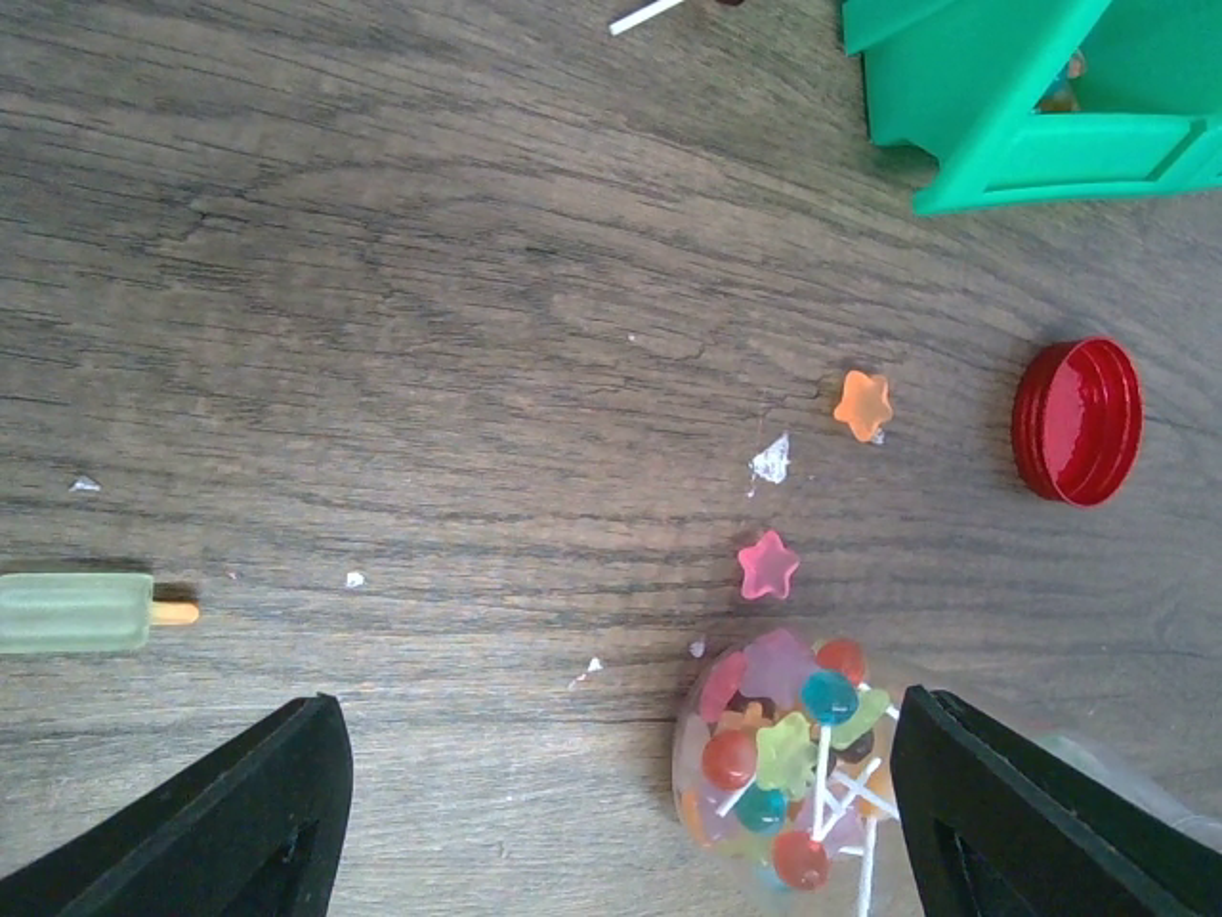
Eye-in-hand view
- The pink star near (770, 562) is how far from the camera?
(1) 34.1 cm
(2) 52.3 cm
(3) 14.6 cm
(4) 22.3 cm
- 4
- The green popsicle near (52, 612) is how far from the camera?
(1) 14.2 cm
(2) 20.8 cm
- 1
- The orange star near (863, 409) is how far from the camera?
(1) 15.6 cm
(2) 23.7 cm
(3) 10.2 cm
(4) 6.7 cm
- 2
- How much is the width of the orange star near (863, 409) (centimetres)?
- 1.7 cm.
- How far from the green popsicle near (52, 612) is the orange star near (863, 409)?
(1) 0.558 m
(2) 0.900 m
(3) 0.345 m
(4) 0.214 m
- 4
